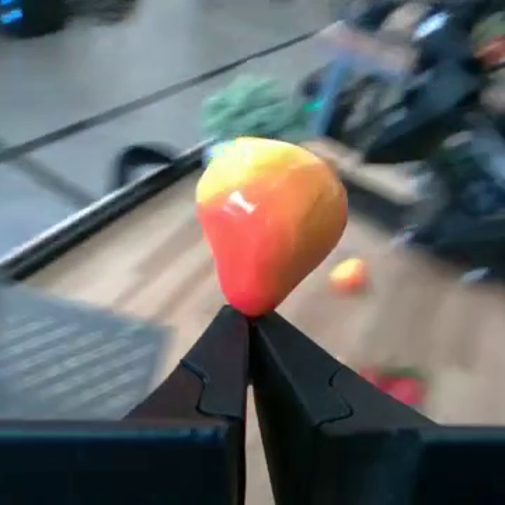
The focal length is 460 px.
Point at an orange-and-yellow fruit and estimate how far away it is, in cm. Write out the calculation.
Location: (272, 205)
Endpoints: (209, 164), (313, 268)
Span in the image = √((313 − 209)² + (268 − 164)²) = 147 px
Physical span ≈ 3.2 cm
Depth = focal length × physical span / span in the image = 460 × 3.2 / 147 = 10.0 cm
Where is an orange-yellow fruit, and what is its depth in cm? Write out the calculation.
Location: (349, 272)
Endpoints: (330, 274), (366, 274)
Span in the image = 366 − 330 = 36 px
Physical span ≈ 4.4 cm
Depth = focal length × physical span / span in the image = 460 × 4.4 / 36 = 56.2 cm
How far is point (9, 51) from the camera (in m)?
3.070
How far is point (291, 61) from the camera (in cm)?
389.7
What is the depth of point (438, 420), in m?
0.443
